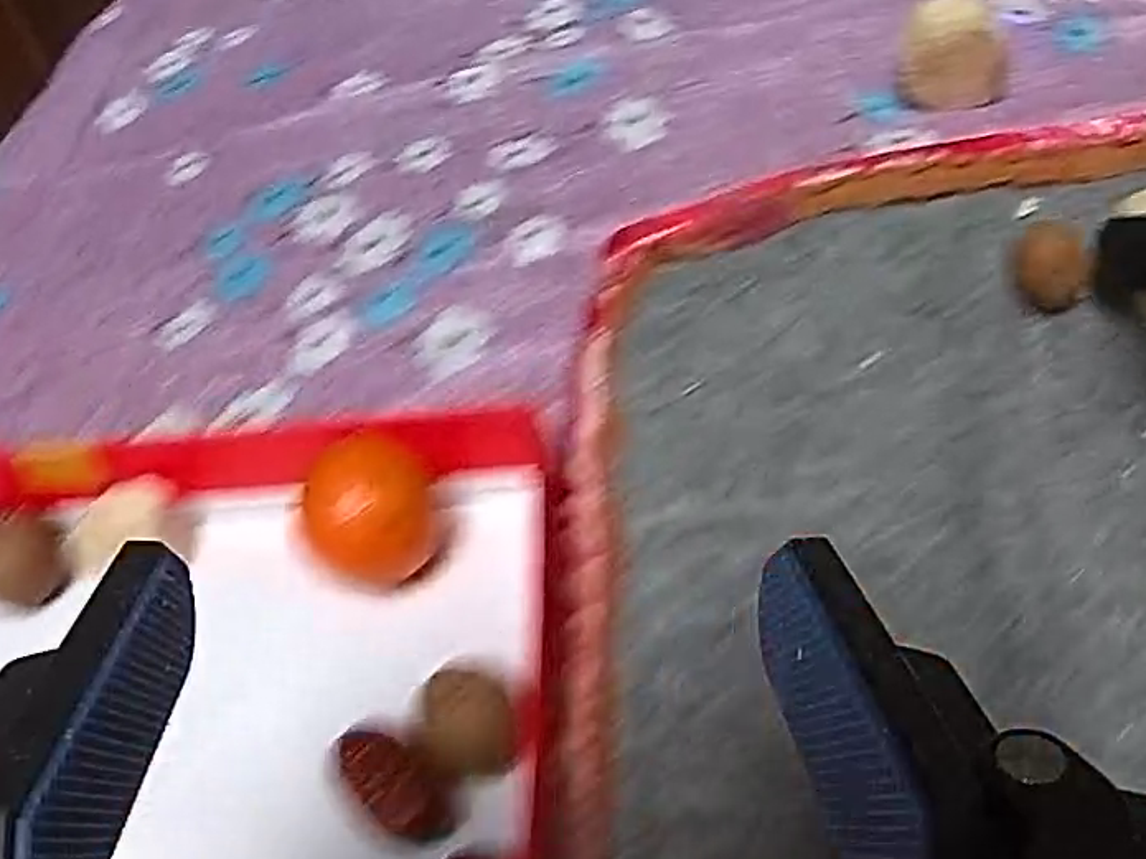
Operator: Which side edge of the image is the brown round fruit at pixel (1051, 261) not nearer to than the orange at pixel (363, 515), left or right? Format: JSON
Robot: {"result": "left"}
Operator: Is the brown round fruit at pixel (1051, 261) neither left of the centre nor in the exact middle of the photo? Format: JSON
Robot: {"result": "yes"}
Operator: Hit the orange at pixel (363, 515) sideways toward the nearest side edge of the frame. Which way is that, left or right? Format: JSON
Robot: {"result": "left"}
